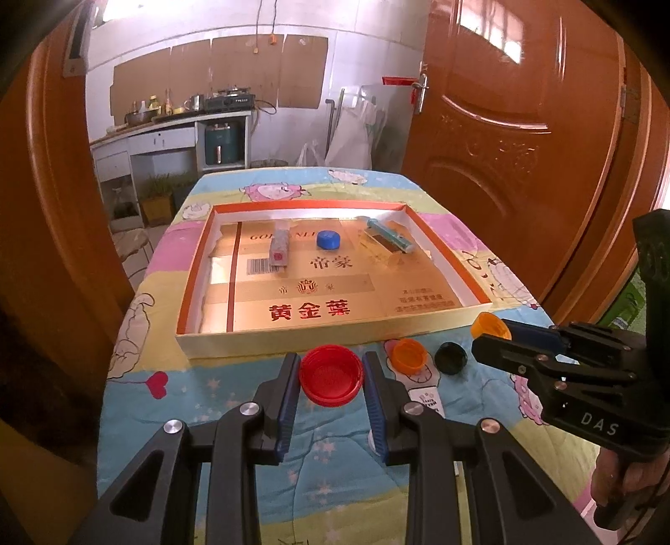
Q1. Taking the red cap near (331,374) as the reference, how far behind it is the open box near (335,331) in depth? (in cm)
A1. 8.1

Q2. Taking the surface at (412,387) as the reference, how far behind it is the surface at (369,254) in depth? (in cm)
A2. 12.5

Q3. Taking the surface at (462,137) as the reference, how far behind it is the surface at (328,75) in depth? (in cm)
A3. 80.8

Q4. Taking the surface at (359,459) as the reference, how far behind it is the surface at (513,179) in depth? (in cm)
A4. 37.6

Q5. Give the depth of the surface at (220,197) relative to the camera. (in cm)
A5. 42.2

